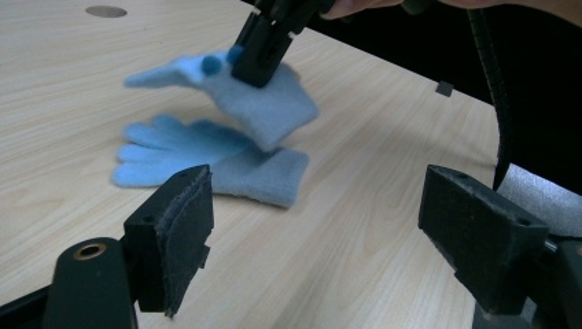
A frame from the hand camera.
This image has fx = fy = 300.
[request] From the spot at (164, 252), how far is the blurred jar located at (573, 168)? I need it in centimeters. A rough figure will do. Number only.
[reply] blurred jar not found
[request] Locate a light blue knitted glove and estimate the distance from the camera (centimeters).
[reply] (207, 154), 22 centimeters
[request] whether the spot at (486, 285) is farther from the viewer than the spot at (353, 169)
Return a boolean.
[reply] false
